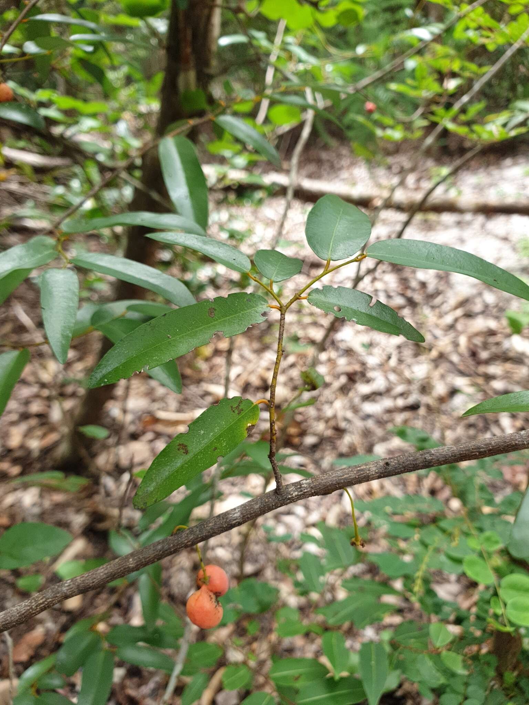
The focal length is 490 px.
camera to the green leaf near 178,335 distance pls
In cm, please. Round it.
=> Estimated at 17 centimeters.
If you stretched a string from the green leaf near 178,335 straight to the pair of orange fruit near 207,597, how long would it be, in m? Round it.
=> Close to 0.13 meters.
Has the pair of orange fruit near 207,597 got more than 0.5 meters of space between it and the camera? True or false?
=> false
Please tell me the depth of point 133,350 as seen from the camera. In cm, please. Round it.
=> It's 16 centimeters away.
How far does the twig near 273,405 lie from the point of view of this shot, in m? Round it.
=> About 0.16 meters.
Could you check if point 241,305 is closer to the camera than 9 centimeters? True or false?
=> false
